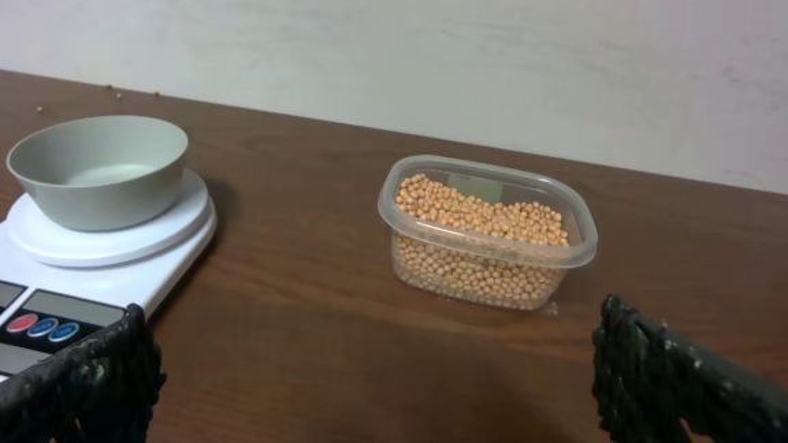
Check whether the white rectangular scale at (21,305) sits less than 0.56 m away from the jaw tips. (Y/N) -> Y
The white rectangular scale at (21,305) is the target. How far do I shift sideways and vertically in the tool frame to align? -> left by 0.224 m and down by 0.112 m
